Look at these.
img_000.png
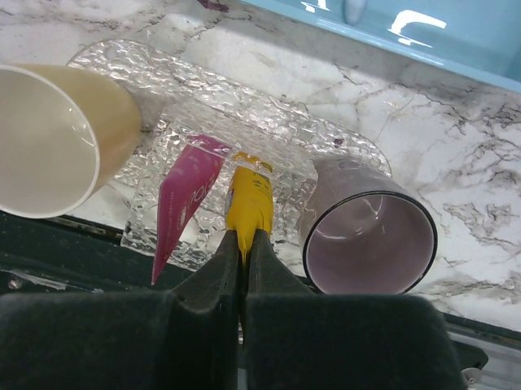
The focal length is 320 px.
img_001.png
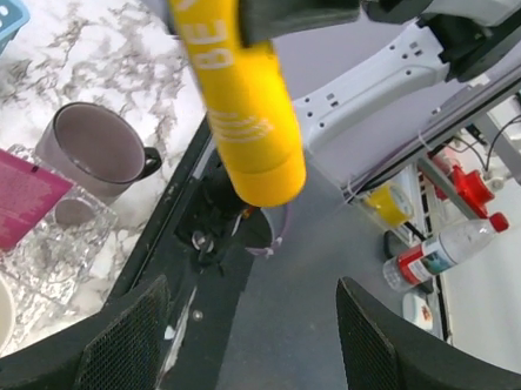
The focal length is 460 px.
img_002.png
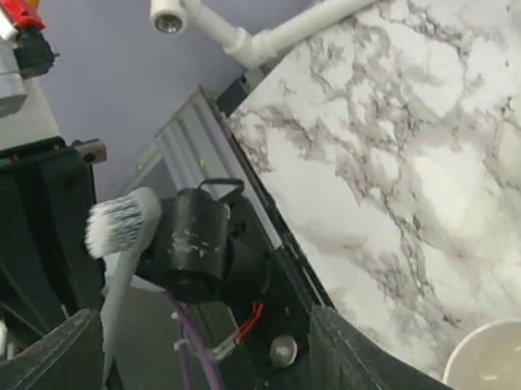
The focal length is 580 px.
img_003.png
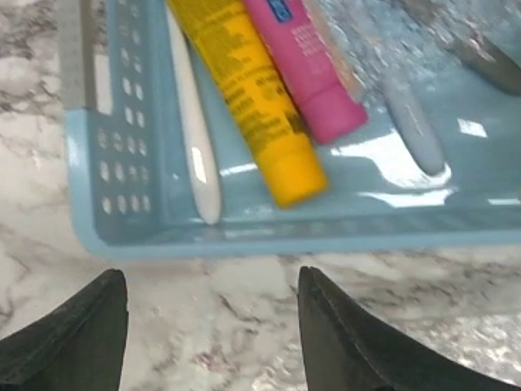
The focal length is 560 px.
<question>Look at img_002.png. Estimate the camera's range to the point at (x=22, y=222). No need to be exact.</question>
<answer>About 254 mm.</answer>
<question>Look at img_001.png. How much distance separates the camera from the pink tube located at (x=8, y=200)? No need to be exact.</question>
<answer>The pink tube located at (x=8, y=200) sits about 299 mm away.</answer>
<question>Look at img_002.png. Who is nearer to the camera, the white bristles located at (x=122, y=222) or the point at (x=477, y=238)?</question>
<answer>Should be the white bristles located at (x=122, y=222).</answer>
